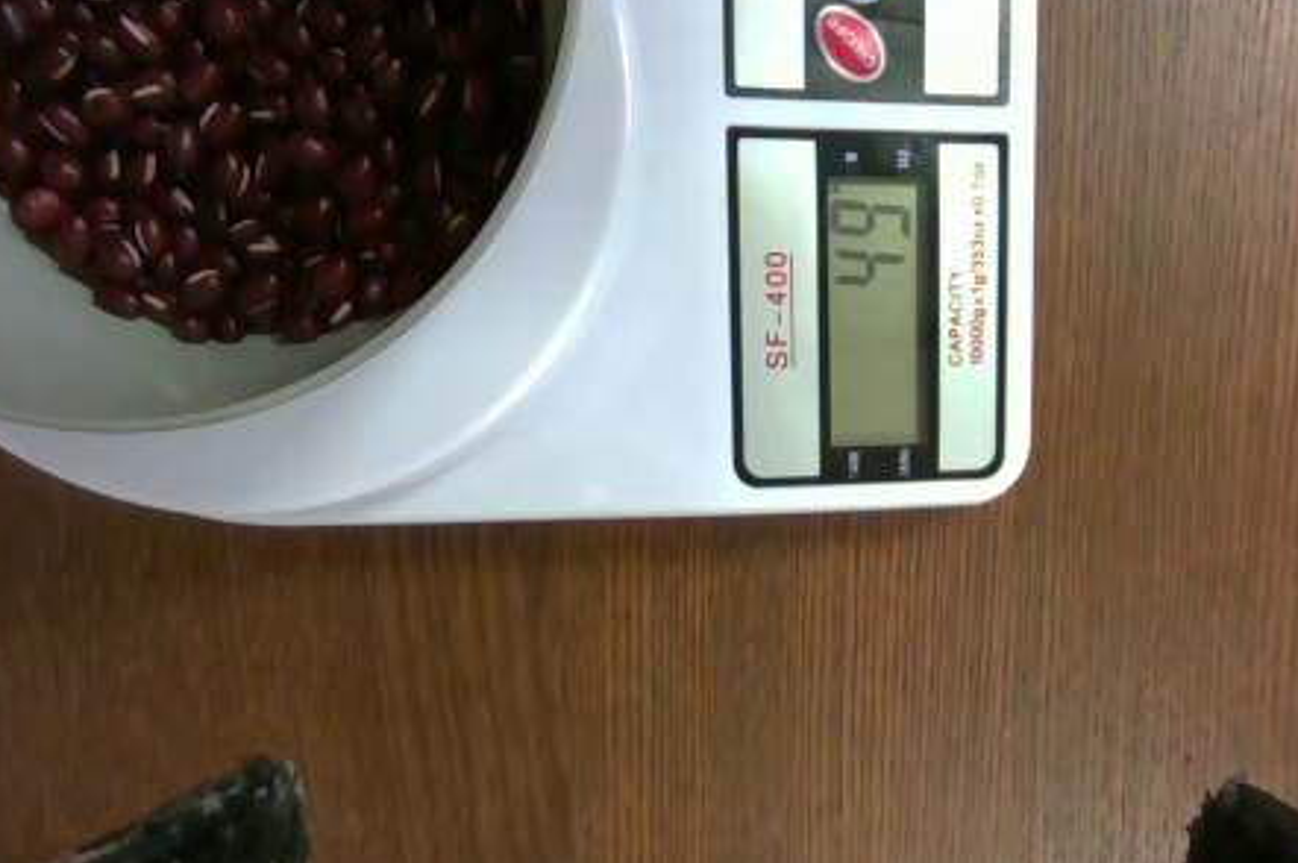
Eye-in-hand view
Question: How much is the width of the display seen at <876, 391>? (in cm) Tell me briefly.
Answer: Width-wise, the display seen at <876, 391> comes in at 1.8 cm.

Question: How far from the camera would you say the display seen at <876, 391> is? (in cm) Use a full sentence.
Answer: The display seen at <876, 391> appears at a camera distance of 19.2 cm.

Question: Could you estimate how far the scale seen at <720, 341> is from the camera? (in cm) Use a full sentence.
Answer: The z-distance from the camera to the scale seen at <720, 341> is 18.5 cm.

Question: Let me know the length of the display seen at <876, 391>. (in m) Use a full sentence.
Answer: Based on the photo, the length of the display seen at <876, 391> is estimated at 0.052 m.

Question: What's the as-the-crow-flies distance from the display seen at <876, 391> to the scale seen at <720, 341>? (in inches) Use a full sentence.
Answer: In the real scene, the display seen at <876, 391> and the scale seen at <720, 341> are separated by 1.3 in, point to point.

